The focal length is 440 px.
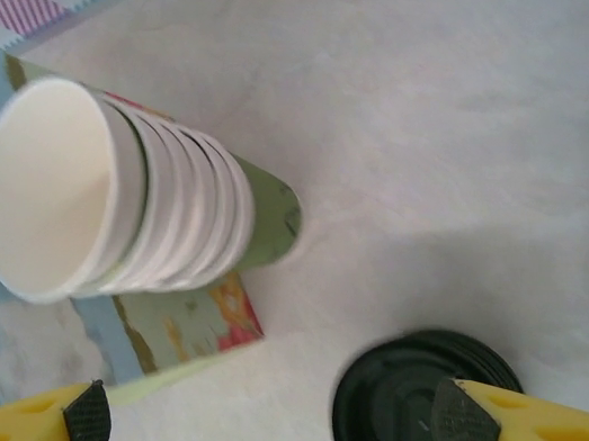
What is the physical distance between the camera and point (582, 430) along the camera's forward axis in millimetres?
71

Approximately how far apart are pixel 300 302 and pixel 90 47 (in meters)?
0.34

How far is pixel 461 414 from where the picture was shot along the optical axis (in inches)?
3.22

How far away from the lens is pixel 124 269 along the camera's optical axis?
0.17m

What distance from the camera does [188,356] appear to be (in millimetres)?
261

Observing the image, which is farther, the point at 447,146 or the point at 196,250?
the point at 447,146

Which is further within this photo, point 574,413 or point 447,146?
point 447,146

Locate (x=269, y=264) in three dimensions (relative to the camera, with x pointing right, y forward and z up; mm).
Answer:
(-19, 334, -34)

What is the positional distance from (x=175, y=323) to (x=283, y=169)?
0.461 ft

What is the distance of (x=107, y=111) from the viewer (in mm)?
161

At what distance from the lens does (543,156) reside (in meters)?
0.26

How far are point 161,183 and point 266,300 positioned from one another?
0.604ft

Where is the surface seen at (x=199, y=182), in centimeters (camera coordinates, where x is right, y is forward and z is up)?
(-4.3, 19.7, 1.7)

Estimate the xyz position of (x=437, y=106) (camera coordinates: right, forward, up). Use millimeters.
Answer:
(91, 292, 73)

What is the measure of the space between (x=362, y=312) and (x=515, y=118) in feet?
0.50

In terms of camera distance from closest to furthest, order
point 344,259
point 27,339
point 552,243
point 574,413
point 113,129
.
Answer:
point 574,413, point 113,129, point 27,339, point 552,243, point 344,259

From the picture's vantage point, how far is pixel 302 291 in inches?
12.75

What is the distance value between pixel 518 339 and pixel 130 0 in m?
0.44

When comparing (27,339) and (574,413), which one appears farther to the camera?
(27,339)

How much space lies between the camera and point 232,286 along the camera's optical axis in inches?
13.20

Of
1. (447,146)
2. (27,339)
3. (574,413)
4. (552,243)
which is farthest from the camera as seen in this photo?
(447,146)

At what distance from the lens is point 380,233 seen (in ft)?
0.99

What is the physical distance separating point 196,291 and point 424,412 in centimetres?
15.8
